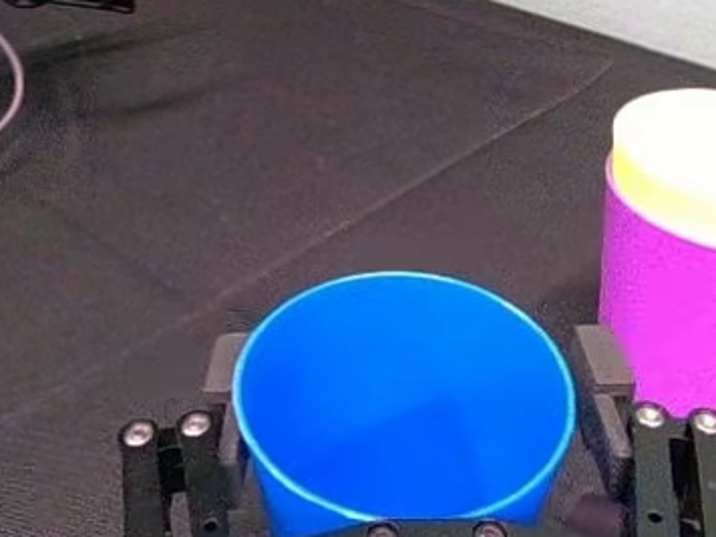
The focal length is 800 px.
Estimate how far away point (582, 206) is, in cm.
34.7
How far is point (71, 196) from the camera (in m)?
0.349
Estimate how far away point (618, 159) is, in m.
0.202
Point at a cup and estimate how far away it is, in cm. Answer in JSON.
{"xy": [403, 395], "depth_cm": 18.7}
